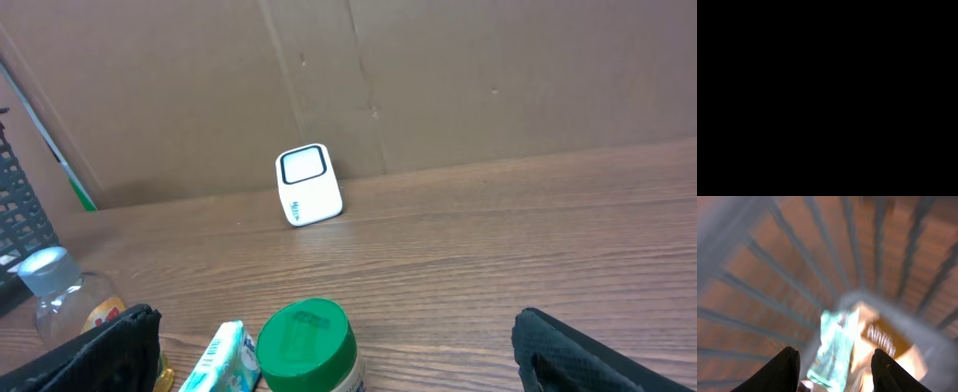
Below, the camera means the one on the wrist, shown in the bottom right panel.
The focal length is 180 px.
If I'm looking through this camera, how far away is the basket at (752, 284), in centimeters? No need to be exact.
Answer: The depth is 17 cm.
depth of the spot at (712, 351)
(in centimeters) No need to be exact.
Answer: Approximately 17 cm.
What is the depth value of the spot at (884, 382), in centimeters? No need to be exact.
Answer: Depth: 7 cm.
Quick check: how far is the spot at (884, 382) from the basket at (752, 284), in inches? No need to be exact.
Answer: Straight line: 6 in.
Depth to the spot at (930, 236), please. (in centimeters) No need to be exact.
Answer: Looks like 14 cm.
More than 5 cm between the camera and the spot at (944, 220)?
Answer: Yep.
